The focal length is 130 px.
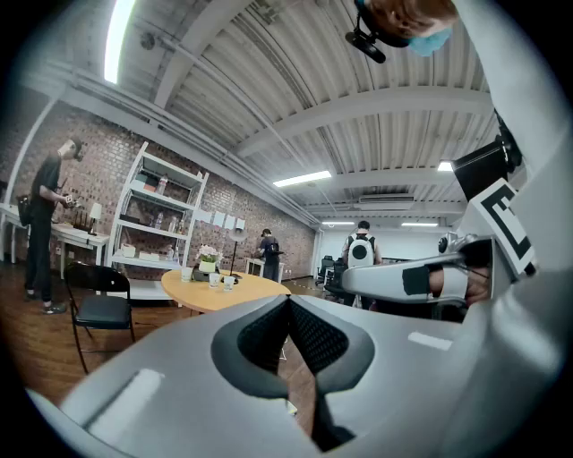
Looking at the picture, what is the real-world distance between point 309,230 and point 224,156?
4.587m

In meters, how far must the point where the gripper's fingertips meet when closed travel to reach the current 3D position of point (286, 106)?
2.227

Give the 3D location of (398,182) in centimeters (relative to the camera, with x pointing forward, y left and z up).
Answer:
(213.7, -225.5, 90.3)

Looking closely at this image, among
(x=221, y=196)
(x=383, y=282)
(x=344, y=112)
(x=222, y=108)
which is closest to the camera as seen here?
(x=383, y=282)

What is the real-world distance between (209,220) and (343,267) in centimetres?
300.9

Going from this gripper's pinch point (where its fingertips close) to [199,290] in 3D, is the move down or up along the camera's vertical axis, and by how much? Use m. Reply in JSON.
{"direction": "down", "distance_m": 0.318}

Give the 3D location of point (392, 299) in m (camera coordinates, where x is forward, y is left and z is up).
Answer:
(0.081, -0.083, -0.055)

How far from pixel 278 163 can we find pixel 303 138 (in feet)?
3.096

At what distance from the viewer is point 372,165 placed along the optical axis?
2268 millimetres

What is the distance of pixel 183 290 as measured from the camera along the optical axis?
609 millimetres

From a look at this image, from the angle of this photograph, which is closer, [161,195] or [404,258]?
[161,195]

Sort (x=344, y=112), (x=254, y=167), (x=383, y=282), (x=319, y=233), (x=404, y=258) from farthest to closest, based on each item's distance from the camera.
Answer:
(x=319, y=233), (x=404, y=258), (x=254, y=167), (x=344, y=112), (x=383, y=282)

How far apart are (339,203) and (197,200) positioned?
3733 mm

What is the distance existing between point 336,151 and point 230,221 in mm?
2513

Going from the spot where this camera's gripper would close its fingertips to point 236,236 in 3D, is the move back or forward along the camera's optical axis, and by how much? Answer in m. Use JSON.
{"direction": "forward", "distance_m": 0.932}

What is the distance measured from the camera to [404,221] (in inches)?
155.33

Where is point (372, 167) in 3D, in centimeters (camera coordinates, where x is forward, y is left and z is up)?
(233.8, -176.8, 123.8)

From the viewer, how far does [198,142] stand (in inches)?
70.15

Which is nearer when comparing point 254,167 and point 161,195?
point 161,195

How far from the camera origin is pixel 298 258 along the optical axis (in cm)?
521.1

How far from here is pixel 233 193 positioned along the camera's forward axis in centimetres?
281.2

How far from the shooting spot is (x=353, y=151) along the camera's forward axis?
2.059m

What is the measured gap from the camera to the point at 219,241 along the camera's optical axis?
2570 mm

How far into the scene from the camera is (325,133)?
1837mm

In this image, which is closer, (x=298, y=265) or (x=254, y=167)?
(x=254, y=167)

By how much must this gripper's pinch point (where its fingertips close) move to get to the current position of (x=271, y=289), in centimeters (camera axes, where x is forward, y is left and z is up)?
(92.4, 11.8, -44.4)

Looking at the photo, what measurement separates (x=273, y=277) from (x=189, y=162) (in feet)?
9.188
